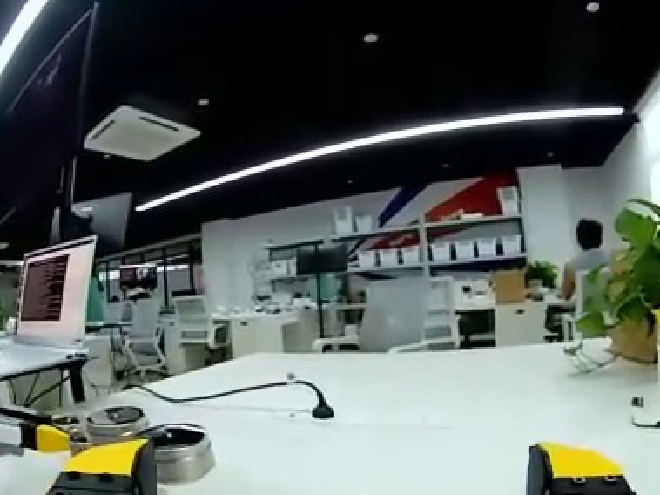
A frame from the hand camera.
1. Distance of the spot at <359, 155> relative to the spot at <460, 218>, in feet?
I'd say 5.4 ft.
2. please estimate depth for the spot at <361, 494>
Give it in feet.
It's about 1.0 ft away.
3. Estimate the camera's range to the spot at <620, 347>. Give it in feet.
2.1 ft, roughly.
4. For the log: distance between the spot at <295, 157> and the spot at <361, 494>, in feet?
It comes to 13.2 ft.
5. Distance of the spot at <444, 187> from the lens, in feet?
That's 17.1 ft.
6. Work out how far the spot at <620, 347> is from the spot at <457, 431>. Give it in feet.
Roughly 1.8 ft in a straight line.
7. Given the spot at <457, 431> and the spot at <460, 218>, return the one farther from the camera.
The spot at <460, 218> is the more distant one.
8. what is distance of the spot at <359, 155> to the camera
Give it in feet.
15.5 ft from the camera.
